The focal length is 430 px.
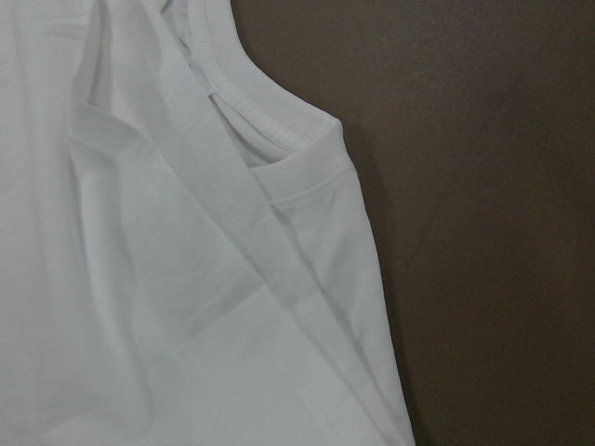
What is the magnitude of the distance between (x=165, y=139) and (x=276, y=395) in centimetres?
15.7

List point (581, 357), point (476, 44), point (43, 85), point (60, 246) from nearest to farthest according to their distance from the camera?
1. point (581, 357)
2. point (476, 44)
3. point (60, 246)
4. point (43, 85)

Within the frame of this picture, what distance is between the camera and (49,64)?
0.944 ft

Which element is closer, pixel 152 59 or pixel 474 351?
pixel 474 351

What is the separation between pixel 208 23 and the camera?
26.1 cm

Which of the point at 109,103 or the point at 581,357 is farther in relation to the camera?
the point at 109,103

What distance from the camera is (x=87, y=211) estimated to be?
0.860 feet

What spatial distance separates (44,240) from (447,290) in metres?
0.24

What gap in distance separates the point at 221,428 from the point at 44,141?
0.21m

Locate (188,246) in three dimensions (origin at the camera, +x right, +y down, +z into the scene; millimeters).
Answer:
(-62, 14, 240)

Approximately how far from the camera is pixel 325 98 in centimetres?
23.1

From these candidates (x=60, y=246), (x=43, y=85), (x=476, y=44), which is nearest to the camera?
(x=476, y=44)

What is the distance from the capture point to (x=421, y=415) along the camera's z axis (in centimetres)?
19.4

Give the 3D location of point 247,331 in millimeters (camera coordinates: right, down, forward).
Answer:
(-26, 57, 223)

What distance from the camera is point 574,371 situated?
0.589 ft

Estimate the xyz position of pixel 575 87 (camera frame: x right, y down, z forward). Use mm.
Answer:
(127, -61, 196)

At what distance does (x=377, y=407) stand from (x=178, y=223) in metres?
0.14

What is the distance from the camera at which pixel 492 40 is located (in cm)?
21.0

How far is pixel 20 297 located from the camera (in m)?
0.27

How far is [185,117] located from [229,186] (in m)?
0.05

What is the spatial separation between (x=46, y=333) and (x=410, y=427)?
213mm

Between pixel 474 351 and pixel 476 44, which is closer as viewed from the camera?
pixel 474 351

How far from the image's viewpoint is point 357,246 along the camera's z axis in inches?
8.37
